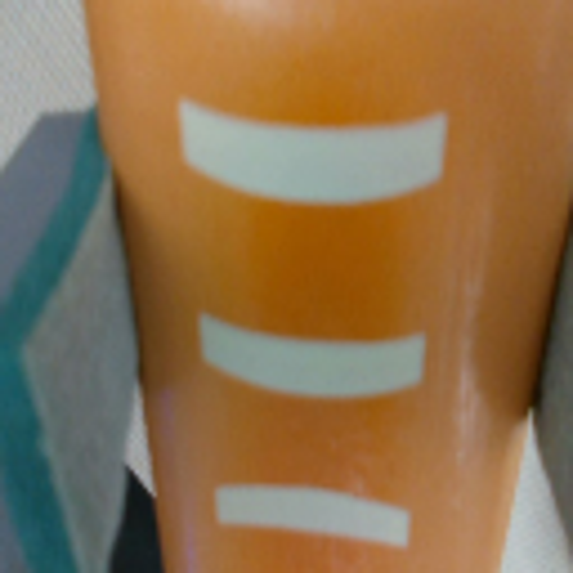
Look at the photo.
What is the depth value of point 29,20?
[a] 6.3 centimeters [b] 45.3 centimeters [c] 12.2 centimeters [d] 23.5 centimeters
[c] 12.2 centimeters

